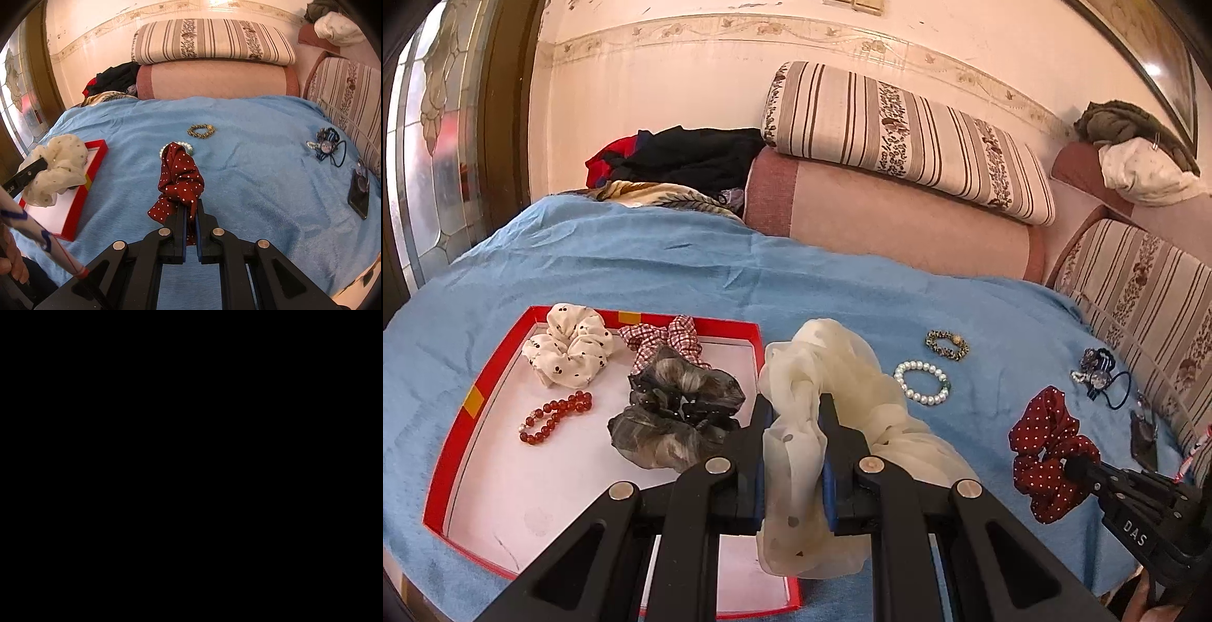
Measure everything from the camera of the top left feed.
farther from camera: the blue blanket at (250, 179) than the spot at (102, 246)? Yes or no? yes
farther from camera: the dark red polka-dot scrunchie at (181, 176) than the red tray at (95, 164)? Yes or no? no
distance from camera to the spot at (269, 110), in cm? 43.2 centimetres
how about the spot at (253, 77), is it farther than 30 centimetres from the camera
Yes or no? yes
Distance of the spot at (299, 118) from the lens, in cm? 38.3 centimetres
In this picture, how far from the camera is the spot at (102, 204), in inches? 8.9 inches
